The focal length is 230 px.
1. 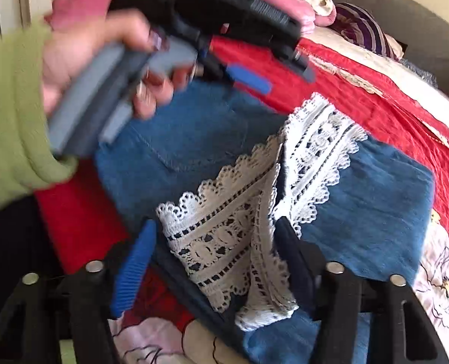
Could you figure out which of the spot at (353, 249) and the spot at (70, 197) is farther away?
the spot at (70, 197)
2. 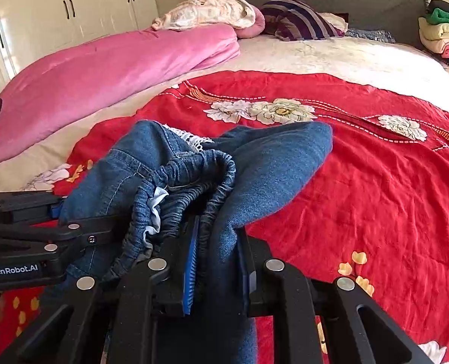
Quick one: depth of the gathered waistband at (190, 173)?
13.1cm
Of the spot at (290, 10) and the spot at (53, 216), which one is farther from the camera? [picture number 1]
the spot at (290, 10)
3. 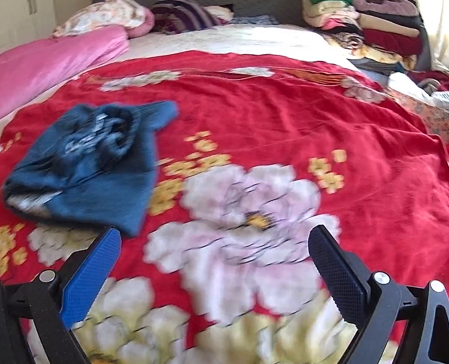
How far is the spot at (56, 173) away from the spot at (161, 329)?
17.9cm
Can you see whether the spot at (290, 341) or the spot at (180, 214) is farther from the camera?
the spot at (180, 214)
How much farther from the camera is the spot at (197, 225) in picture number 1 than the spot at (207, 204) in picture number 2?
2.8cm
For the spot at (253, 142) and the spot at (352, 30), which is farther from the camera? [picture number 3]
the spot at (352, 30)
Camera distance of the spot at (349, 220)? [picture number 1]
15.1cm
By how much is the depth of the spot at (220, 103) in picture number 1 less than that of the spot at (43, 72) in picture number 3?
33.4cm
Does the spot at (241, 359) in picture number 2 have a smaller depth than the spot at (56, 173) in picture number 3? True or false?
true
